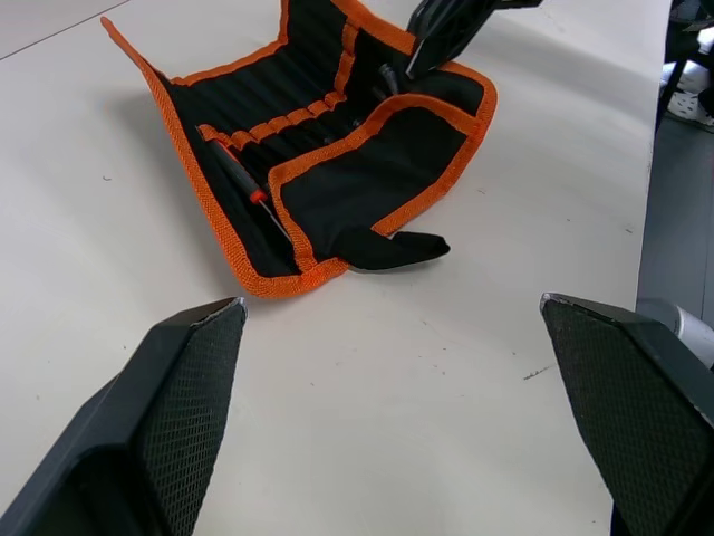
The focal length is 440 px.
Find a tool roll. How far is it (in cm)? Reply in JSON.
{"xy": [353, 145], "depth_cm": 26.0}
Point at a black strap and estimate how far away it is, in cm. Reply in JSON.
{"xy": [360, 246], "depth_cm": 21.8}
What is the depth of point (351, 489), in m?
0.16
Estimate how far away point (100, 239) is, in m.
0.20
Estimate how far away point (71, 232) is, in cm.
20.5
